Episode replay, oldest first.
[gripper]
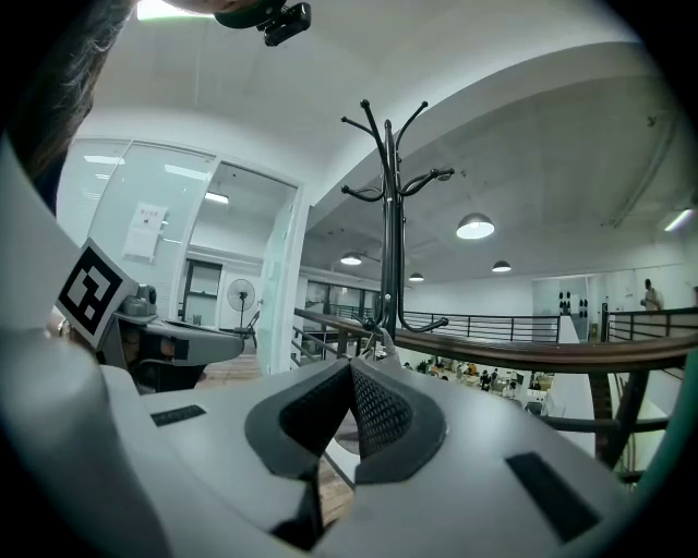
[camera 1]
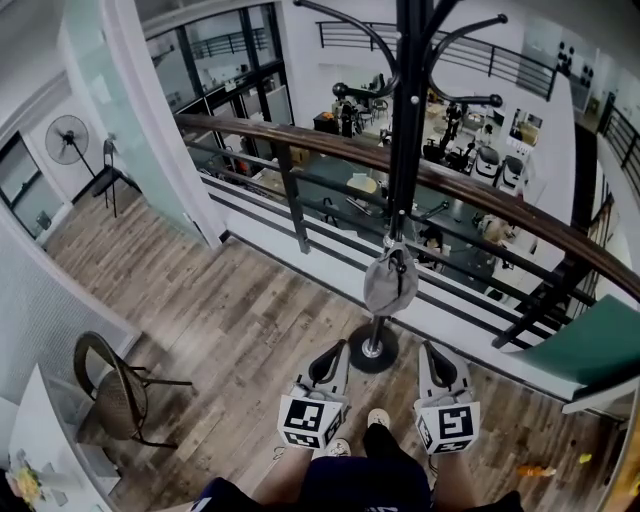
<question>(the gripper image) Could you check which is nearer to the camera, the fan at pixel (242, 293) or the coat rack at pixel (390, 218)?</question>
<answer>The coat rack</answer>
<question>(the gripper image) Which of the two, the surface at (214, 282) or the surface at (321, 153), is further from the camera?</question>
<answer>The surface at (214, 282)</answer>
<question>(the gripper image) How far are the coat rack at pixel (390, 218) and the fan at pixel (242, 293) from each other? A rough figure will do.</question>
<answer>4.3 meters</answer>
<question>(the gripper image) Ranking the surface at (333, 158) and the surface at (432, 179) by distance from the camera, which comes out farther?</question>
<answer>The surface at (333, 158)</answer>
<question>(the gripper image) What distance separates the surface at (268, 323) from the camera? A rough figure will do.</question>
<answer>1.6 meters</answer>
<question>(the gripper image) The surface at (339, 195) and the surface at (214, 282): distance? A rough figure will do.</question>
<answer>4.1 meters</answer>
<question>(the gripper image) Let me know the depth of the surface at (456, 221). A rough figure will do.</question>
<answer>3.5 meters</answer>
